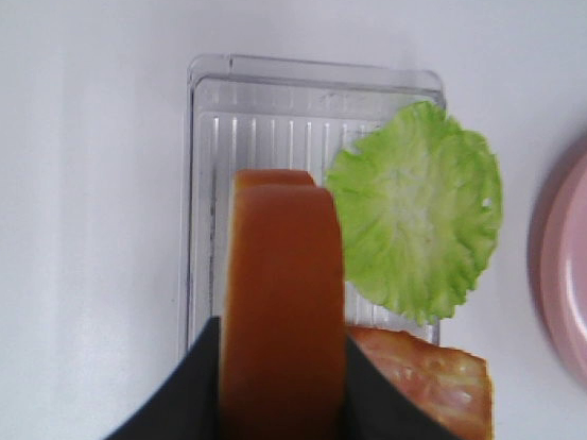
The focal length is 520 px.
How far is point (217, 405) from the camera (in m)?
0.084
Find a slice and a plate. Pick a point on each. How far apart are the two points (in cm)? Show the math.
Slice: pixel (283, 332), depth ≈ 8.2 cm
Plate: pixel (575, 243), depth ≈ 33.2 cm
Offset in the image plane ≈ 19.1 cm
Depth offset = 33.2 − 8.2 = 25.0 cm
Straight-line distance = √(offset in the image plane² + depth offset²) = √(19.1² + 25.0²) = 31.5 cm
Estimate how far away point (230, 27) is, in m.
0.301
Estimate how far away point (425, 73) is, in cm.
32.6
